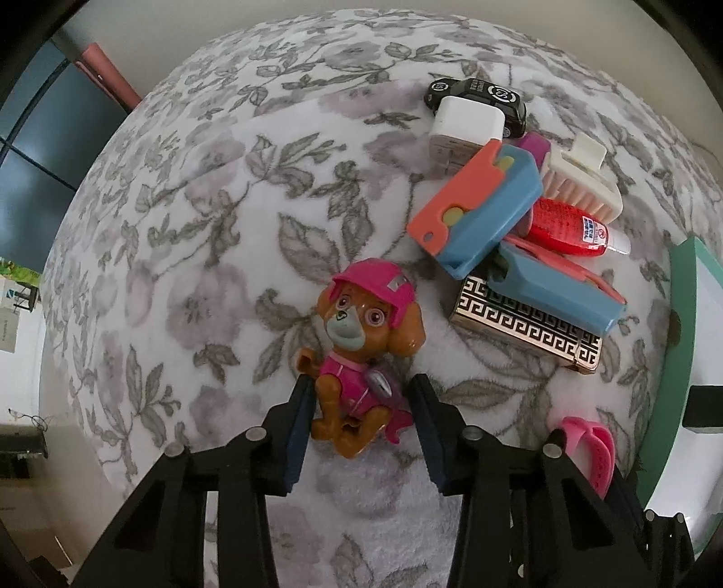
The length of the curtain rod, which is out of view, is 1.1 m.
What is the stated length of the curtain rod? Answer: The stated length of the curtain rod is 1.1 m.
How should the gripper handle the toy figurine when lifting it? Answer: It should close gently around the body of the figurine and lift it slowly so that it does not slip.
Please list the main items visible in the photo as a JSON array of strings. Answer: ["toy dog figurine", "black car-shaped object", "small white block-shaped object", "two blue and coral objects", "white claw-like object", "red tube", "box with a Greek key pattern", "pink looped object", "green-edged white object", "black gripper fingers"]
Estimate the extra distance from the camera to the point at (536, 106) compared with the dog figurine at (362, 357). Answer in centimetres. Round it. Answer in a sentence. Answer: The additional distance from the camera to the point at (536, 106), beyond the dog figurine at (362, 357), is 3 centimetres.
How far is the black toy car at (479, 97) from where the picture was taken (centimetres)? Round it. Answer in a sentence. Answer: The black toy car at (479, 97) sits 13 centimetres from the camera.
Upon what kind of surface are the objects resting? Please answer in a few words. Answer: A pale fabric with a floral pattern.
